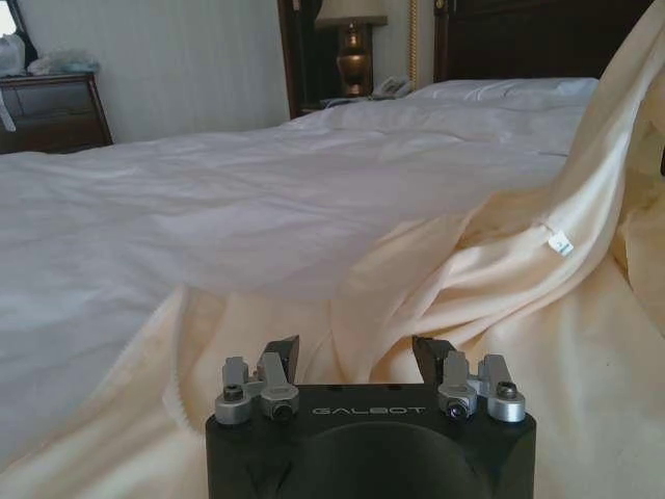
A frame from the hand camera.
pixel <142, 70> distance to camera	3028 millimetres
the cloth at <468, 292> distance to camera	328 millimetres
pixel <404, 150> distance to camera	923 millimetres
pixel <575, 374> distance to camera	270 millimetres
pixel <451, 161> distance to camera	796 millimetres
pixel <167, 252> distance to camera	485 millimetres
